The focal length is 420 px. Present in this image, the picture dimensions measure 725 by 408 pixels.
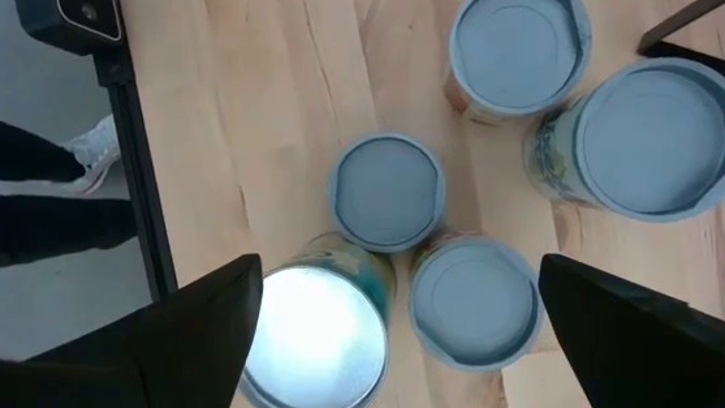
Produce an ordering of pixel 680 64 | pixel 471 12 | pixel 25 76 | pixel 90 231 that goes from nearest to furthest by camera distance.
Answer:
pixel 680 64, pixel 471 12, pixel 90 231, pixel 25 76

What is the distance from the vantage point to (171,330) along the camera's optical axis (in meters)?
0.067

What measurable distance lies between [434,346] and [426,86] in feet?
0.483

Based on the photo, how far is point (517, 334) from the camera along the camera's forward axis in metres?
0.204

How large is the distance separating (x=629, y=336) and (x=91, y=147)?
1.218m

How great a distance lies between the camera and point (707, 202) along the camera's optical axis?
6.39 inches

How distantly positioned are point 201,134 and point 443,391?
0.728 ft

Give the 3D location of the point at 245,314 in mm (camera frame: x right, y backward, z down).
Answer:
(-26, -94, 24)

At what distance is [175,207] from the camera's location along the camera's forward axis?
0.274m

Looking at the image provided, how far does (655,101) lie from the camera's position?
168 mm

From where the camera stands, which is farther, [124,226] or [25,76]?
[25,76]

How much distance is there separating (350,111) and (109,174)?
109.0 cm

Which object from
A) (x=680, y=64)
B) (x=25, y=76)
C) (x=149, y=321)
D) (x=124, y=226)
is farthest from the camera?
(x=25, y=76)

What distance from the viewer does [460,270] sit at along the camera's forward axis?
0.206 meters

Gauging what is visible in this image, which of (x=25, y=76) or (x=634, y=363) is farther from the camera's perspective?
(x=25, y=76)

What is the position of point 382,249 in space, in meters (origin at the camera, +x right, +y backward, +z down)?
(0.011, -0.229, 0.025)

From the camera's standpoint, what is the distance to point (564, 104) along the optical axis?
0.202 meters

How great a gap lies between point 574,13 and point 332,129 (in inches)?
5.57

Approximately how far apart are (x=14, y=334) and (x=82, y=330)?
203mm

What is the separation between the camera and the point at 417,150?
0.228 metres

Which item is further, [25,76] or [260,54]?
[25,76]

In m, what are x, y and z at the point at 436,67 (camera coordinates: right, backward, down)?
(0.045, -0.251, -0.082)

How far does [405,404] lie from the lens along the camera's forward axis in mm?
265
